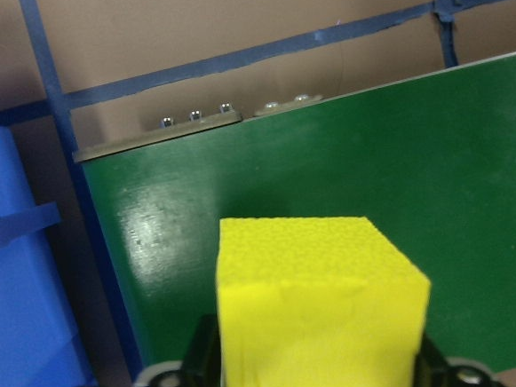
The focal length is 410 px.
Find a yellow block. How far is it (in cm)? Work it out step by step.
Pixel: (320, 300)
Edges: (218, 308), (426, 308)
Size in pixels = 426 − 218 = 208 px
True size ≈ 6.3 cm
Distance from the camera = focal length × true size / size in pixels = 410 × 6.3 / 208 = 12.4 cm
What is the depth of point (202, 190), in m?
0.188
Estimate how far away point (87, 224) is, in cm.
26.3
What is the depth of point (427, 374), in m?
0.124
